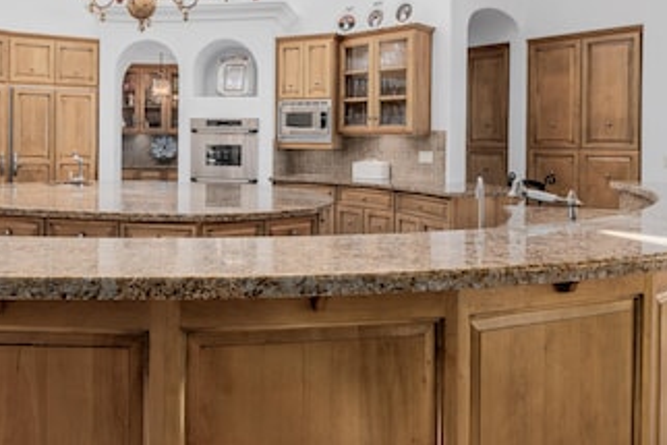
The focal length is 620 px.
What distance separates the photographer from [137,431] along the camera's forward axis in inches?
48.6

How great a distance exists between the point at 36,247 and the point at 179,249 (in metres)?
0.33

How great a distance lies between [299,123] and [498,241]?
5452 mm

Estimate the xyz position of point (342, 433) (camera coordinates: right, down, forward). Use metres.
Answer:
(0.01, 0.43, 1.37)

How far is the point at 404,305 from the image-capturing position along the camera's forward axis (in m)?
1.37

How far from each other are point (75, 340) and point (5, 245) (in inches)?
14.2

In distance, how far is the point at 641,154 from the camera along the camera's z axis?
656 cm

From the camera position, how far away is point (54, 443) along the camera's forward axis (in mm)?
1214

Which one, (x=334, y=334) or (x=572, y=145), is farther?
(x=572, y=145)

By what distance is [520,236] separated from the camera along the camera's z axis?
176 cm

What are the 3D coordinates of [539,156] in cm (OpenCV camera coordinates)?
(214, -74, 718)

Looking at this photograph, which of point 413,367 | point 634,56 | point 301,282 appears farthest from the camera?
point 634,56

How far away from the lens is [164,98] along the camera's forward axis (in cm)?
897

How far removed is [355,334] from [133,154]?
8159 mm

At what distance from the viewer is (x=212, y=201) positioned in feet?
13.0

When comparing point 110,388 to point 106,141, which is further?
point 106,141

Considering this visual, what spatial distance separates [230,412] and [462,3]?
5919mm

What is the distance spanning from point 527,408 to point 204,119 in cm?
604

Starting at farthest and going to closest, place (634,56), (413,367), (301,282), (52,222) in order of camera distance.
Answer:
(634,56) > (52,222) > (413,367) > (301,282)

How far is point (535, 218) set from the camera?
3093 millimetres

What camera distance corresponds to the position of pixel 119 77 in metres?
7.05

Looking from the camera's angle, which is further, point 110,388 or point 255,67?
point 255,67

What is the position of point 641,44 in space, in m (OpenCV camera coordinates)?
(2.85, -1.72, 6.43)
